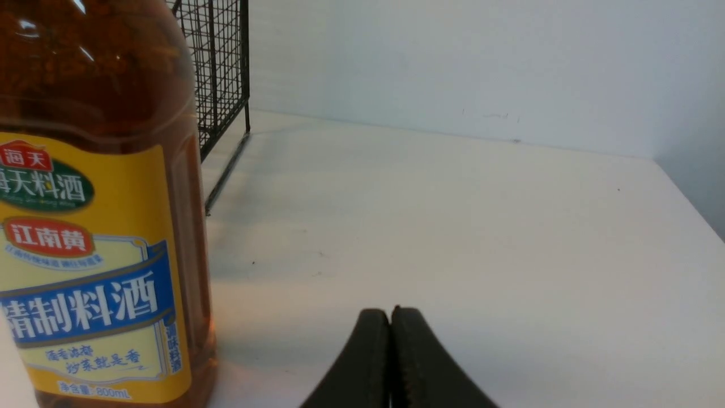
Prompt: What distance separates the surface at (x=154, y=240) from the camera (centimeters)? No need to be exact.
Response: ~19 centimeters.

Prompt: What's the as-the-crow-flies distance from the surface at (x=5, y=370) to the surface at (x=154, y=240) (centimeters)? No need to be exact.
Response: ~17 centimeters.

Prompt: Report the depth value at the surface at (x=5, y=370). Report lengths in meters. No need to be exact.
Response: ~0.28 meters.

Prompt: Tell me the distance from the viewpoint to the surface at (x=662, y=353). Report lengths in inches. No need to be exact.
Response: ~13 inches.

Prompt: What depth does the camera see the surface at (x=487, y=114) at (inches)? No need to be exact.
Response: ~22 inches.

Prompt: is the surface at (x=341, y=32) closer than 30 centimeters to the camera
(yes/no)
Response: No.

